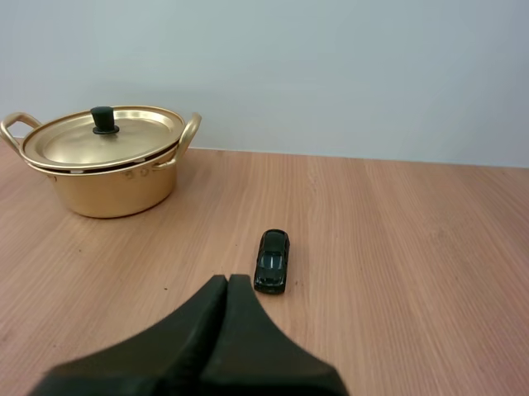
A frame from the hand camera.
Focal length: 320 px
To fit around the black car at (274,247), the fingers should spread 0.03 m.
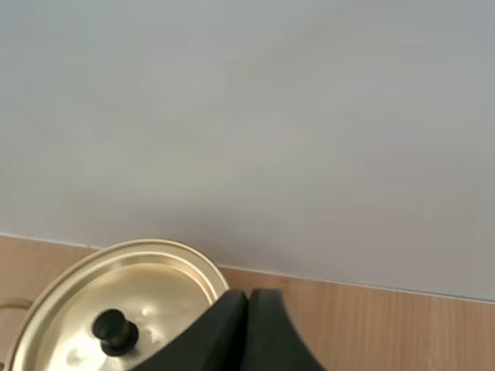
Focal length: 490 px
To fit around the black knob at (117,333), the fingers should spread 0.03 m.
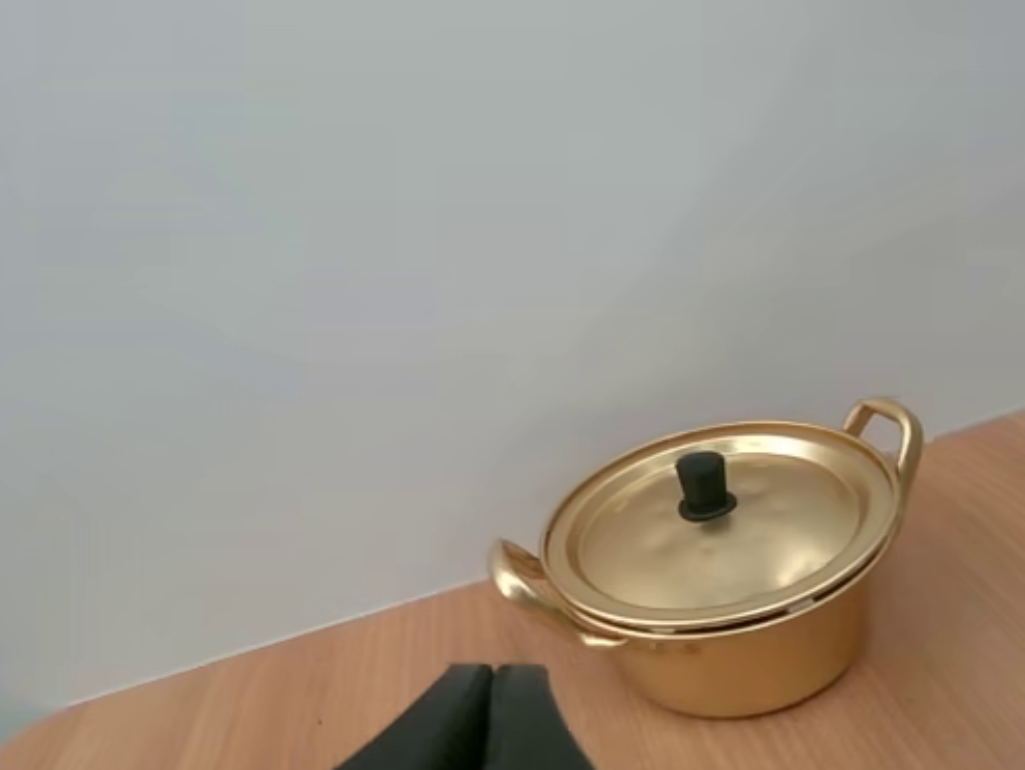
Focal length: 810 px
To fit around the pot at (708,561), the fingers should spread 0.16 m.
